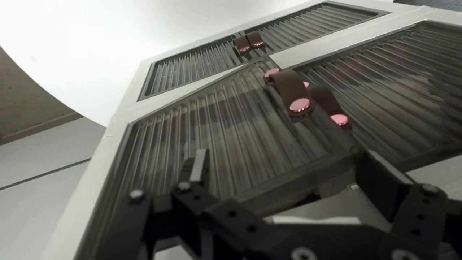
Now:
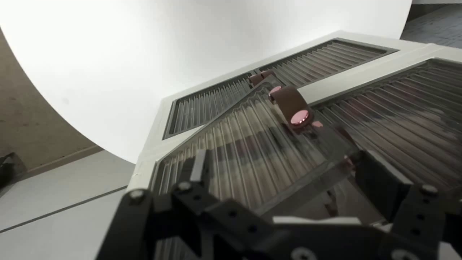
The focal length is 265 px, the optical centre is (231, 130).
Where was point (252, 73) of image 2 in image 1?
[236, 35]
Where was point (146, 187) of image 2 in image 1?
[116, 148]
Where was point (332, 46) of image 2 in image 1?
[322, 9]
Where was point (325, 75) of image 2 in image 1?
[312, 37]
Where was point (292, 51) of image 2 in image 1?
[279, 14]
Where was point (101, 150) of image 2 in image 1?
[80, 117]
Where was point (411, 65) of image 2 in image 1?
[402, 27]
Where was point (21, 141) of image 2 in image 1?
out of view
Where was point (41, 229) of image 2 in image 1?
[17, 195]
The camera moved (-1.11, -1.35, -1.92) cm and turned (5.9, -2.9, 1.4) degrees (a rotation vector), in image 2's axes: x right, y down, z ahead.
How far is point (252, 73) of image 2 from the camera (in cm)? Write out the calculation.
Same point in image 1: (236, 35)
Lens distortion: small
Corrected for the turn = (236, 35) rotated by (-5.9, 2.9, -1.4) degrees = (247, 64)
Parallax in y = 64 - 73 = -9 px, too small to triangulate
Depth by eye ~ 60.4 cm
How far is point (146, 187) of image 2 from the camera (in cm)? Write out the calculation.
Same point in image 1: (116, 148)
Lens distortion: small
Corrected for the turn = (116, 148) rotated by (-5.9, 2.9, -1.4) degrees = (131, 178)
Parallax in x = 131 - 146 = -15 px
Pixels from centre = 131 - 231 = -100 px
Depth = (focal length * move right - pixels from centre * move ahead) / parallax = (265 * (-1.11) - (-100) * (-1.92)) / (-15) = (-294.15 - 192) / (-15) = -486.15 / (-15) = 32.4 cm
